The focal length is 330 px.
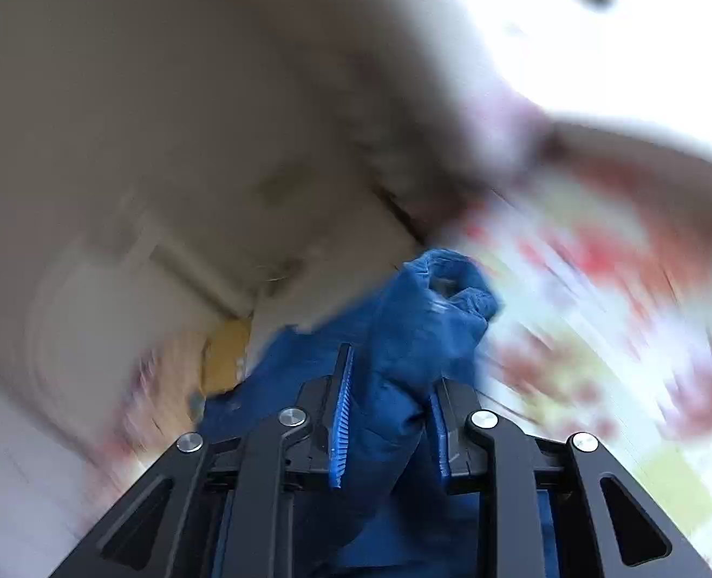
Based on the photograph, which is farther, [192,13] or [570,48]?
[192,13]

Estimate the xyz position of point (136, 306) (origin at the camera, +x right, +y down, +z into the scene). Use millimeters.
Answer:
(-777, 71, 1000)

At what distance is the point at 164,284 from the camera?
38.89 inches

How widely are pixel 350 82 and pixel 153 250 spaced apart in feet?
2.57

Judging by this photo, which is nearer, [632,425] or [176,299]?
[632,425]

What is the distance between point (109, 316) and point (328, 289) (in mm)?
926

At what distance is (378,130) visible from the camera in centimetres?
61.0

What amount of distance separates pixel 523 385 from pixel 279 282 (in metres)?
0.79

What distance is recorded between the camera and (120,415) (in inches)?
33.40

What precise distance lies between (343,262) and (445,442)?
65.3cm

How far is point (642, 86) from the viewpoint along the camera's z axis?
0.595 ft

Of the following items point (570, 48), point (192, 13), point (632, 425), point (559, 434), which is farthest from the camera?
point (192, 13)

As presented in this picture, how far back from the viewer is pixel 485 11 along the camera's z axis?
1.185 feet

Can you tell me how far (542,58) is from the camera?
0.30 meters

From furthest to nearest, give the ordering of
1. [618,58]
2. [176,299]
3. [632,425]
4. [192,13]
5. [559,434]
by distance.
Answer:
[176,299]
[192,13]
[618,58]
[559,434]
[632,425]

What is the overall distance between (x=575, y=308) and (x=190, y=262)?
3.380 feet

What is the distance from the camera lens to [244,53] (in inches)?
28.19

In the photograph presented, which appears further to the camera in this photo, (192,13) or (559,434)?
(192,13)

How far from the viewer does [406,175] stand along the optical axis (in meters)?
0.65

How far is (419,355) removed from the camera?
0.315 feet

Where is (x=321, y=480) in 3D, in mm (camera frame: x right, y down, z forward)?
(-8, 41, 64)

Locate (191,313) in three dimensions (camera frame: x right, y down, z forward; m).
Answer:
(-0.567, 0.087, 1.054)

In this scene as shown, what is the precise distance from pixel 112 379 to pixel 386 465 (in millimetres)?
1508
